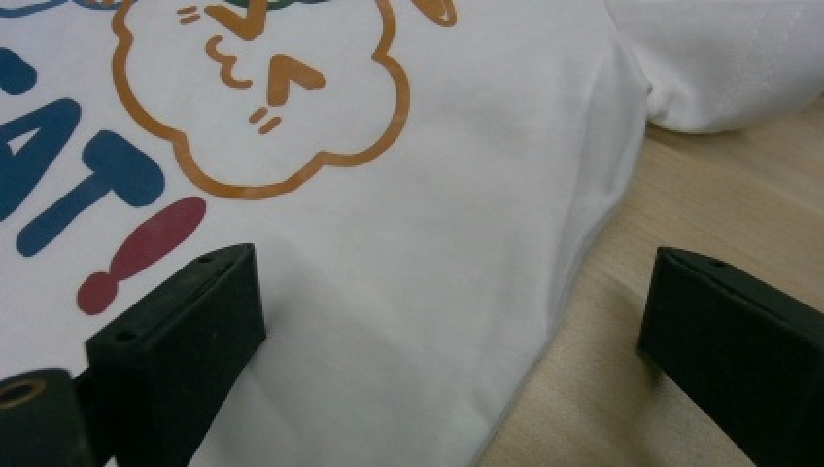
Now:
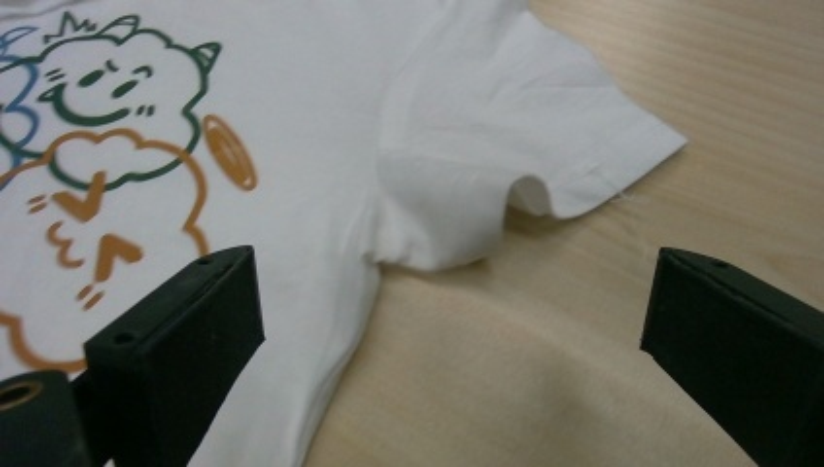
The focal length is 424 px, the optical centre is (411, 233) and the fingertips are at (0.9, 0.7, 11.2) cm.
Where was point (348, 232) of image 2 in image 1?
[594, 75]
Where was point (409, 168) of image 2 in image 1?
[673, 9]
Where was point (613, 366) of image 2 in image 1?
out of view
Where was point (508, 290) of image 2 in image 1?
[782, 169]
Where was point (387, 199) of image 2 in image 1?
[635, 46]
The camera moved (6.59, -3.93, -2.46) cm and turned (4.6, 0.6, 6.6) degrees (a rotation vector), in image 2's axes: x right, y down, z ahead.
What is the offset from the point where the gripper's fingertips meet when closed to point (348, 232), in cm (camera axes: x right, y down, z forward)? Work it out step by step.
In image 1: (594, 75)
Lens distortion: small
With the camera's turn undone = (594, 75) rotated by (-4.6, -0.6, -6.6) degrees = (567, 94)
Parallax in x = 567 - 348 = 219 px
Pixels from centre = 567 - 411 = 156 px
Depth = (focal length × move right - pixels from centre × move ahead) / parallax = (424 × 6.59 - 156 × (-2.46)) / 219 = (2794.16 - (-383.76)) / 219 = 3177.92 / 219 = 14.5 cm
Right of the camera = (x - centre x) × depth / focal length = (348 - 411) × 14.5 / 424 = -2.2 cm
Down from the camera = (y - centre y) × depth / focal length = (232 - 233) × 14.5 / 424 = 0.0 cm
Offset = (right, down, depth) - fingertips = (-2.2, 0.0, 14.5) - (0.9, 0.7, 11.2) = (-3.1, -0.7, 3.3) cm
Would the fingertips close on that exact spot? no
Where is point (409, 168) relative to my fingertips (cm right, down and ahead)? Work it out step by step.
In image 1: (673, 9)
Lens distortion: small
With the camera's turn undone = (673, 9) rotated by (-4.6, -0.6, -6.6) degrees = (632, 25)
Parallax in x = 632 - 409 = 223 px
Pixels from centre = 632 - 411 = 221 px
Depth = (focal length × move right - pixels from centre × move ahead) / parallax = (424 × 6.59 - 221 × (-2.46)) / 223 = (2794.16 - (-543.66)) / 223 = 3337.82 / 223 = 15.0 cm
Right of the camera = (x - centre x) × depth / focal length = (409 - 411) × 15.0 / 424 = -0.1 cm
Down from the camera = (y - centre y) × depth / focal length = (168 - 233) × 15.0 / 424 = -2.3 cm
Offset = (right, down, depth) - fingertips = (-0.1, -2.3, 15.0) - (0.9, 0.7, 11.2) = (-1.0, -3.0, 3.8) cm
Would the fingertips close on that exact spot? no
